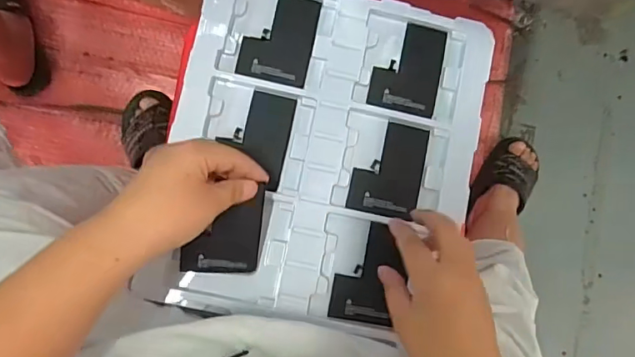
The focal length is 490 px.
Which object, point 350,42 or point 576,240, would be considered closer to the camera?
point 350,42

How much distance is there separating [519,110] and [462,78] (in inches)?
25.21

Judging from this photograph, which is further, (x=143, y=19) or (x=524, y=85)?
(x=524, y=85)

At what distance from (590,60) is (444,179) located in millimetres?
761

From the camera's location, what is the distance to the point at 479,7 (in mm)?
990

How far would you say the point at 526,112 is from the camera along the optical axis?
1044mm

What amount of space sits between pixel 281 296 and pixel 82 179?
0.232 m

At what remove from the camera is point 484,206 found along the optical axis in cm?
91.0

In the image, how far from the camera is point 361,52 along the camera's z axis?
470mm

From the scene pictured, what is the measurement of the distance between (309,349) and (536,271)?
772 mm

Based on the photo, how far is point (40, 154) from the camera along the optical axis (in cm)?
91.1

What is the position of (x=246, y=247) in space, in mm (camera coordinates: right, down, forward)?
(-61, 59, 425)

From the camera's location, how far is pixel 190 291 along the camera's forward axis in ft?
1.437

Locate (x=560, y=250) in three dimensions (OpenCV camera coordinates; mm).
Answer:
(494, 147, 1007)

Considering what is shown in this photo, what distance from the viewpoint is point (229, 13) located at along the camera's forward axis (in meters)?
0.464

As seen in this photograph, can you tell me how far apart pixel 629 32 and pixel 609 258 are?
19.42 inches

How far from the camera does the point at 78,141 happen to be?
3.031ft

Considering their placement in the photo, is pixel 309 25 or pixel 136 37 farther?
pixel 136 37

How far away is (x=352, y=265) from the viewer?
0.447m

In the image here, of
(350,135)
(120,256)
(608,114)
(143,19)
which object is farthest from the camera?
(608,114)

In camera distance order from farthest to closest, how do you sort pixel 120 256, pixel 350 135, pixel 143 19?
pixel 143 19
pixel 350 135
pixel 120 256

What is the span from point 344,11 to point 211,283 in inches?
11.14

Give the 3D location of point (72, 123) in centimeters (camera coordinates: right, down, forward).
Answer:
(-45.7, -10.4, 92.5)
